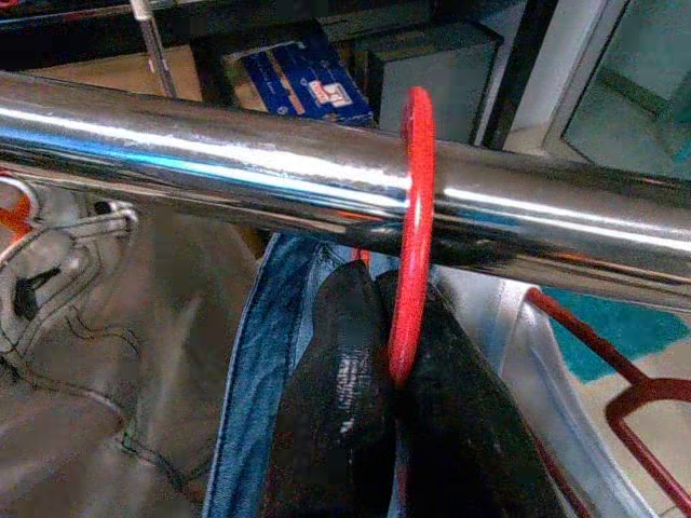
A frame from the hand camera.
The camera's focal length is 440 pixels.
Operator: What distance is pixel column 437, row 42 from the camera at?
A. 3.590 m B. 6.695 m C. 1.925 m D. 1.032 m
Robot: D
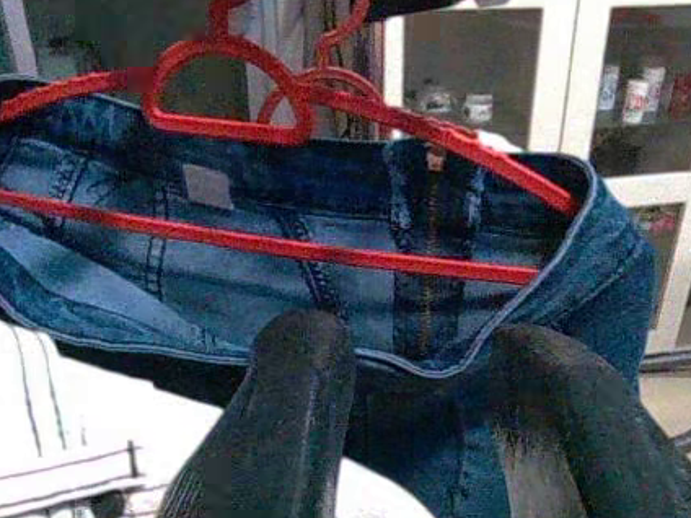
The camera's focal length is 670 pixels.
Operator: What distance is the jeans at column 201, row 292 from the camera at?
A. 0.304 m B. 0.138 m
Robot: A
